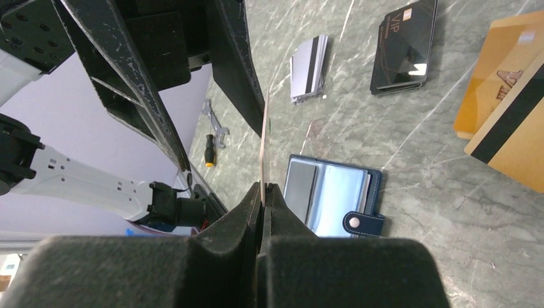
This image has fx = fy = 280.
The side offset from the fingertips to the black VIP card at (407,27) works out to 137mm to the right.
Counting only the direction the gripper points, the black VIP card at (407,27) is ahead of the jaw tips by 198mm.
